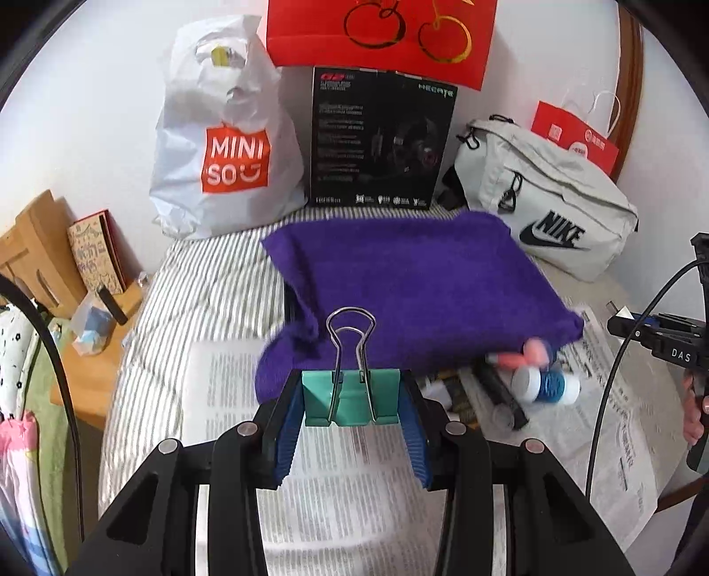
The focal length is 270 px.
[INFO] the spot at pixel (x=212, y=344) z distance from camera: 24 centimeters
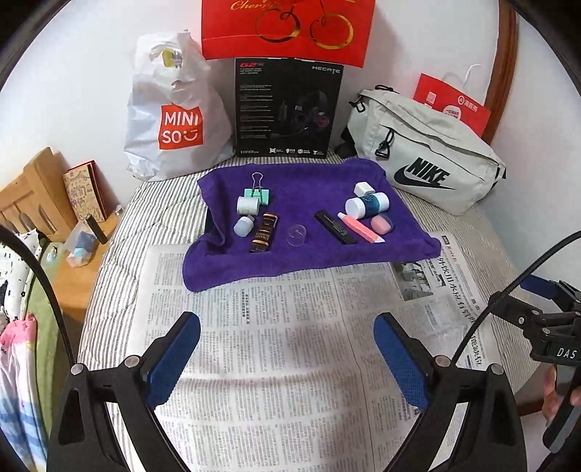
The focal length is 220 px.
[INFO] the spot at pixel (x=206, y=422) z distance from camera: 17 centimeters
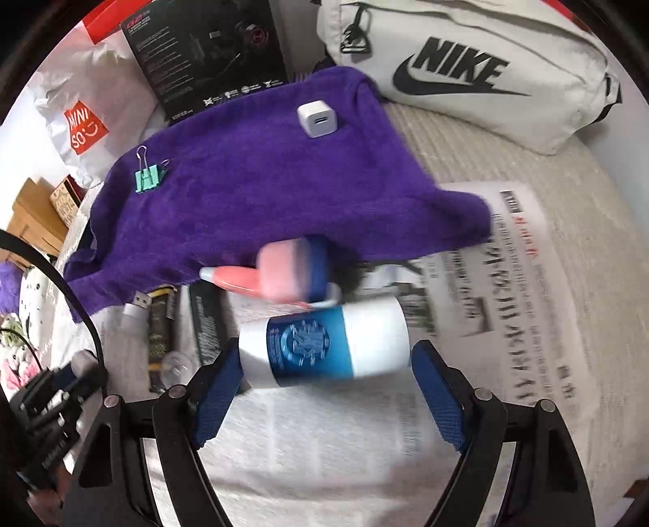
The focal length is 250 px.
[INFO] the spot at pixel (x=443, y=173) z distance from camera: 18 centimeters
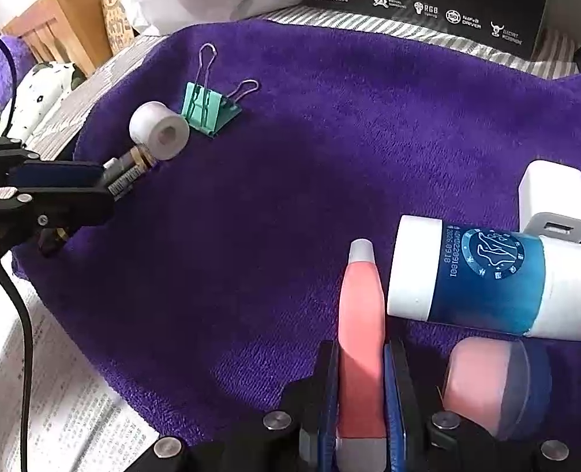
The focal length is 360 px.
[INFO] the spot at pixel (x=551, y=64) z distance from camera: 19 centimeters
